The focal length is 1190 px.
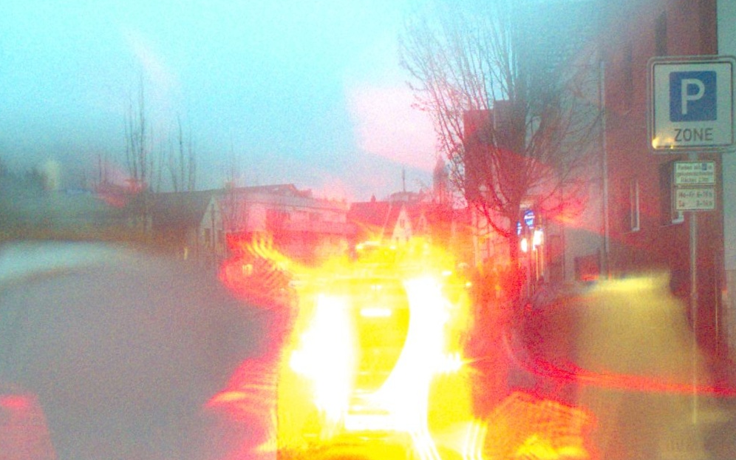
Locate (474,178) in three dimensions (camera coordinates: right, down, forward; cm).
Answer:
(179, -82, 2020)

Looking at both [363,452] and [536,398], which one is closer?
[363,452]

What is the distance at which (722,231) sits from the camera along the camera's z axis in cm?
2089

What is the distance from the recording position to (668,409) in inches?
498

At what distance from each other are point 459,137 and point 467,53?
4.93ft

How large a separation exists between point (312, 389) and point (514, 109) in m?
11.2

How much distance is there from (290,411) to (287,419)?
0.06 metres

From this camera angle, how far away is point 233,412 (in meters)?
14.2

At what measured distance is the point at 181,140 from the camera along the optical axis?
137ft

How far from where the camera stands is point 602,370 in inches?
517

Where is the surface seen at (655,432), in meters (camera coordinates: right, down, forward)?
(2.89, 1.93, 11.89)

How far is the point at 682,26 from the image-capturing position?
22.4 meters

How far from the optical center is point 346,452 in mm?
9468

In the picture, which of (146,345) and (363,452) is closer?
(363,452)

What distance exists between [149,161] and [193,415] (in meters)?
22.5

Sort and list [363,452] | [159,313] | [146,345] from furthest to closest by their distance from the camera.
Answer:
[159,313] → [146,345] → [363,452]

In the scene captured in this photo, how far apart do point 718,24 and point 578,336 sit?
32.5 feet

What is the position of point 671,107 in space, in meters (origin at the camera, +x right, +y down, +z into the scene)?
(3.05, -1.17, 12.08)

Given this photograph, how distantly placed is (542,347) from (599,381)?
2.39 feet

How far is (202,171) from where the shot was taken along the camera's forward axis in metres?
42.1

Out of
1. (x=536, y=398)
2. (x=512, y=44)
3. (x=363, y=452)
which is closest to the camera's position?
(x=363, y=452)

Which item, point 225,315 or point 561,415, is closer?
point 561,415

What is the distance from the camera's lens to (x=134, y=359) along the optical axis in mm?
23113
